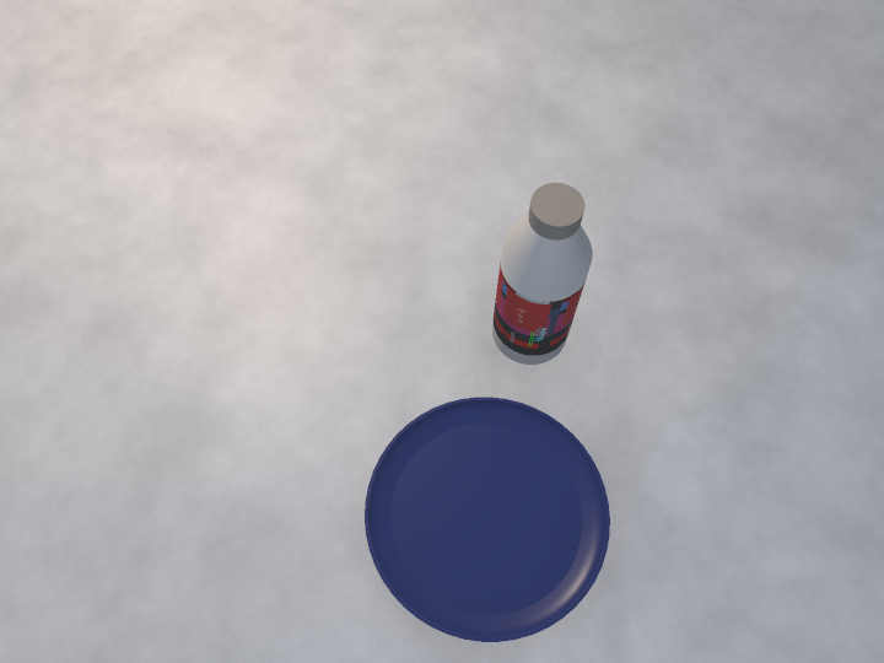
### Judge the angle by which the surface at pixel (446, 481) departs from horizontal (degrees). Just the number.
0

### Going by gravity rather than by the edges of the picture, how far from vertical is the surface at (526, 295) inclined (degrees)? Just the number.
0

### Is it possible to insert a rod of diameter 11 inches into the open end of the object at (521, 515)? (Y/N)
N.

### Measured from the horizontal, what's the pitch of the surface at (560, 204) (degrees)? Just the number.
0

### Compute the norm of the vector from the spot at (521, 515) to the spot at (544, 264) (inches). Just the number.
6

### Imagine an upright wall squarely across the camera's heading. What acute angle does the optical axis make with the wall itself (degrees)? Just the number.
28

